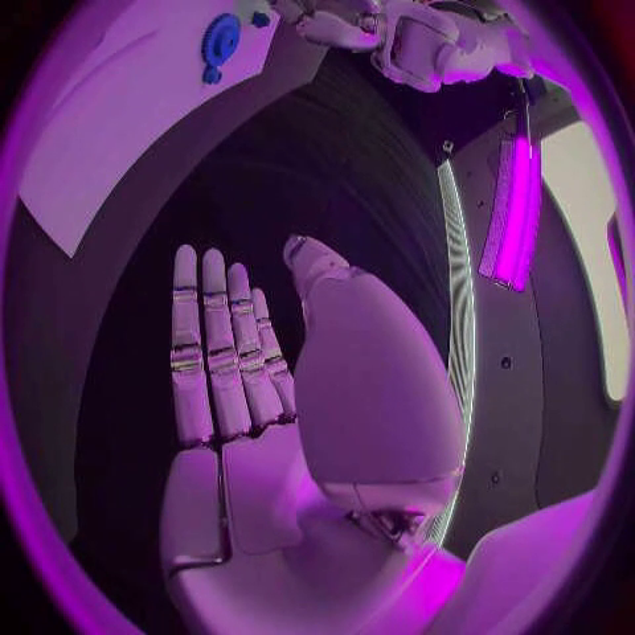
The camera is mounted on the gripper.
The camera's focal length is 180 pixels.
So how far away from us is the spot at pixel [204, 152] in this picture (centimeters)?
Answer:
Roughly 24.9 cm
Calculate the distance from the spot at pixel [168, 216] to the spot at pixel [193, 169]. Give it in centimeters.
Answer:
Roughly 9.2 cm
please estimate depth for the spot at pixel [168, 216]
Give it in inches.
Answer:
Roughly 9.0 in
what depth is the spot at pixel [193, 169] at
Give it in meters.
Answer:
Roughly 0.252 m
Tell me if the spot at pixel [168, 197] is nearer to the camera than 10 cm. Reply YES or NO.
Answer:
NO
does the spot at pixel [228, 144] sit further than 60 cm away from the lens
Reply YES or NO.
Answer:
NO
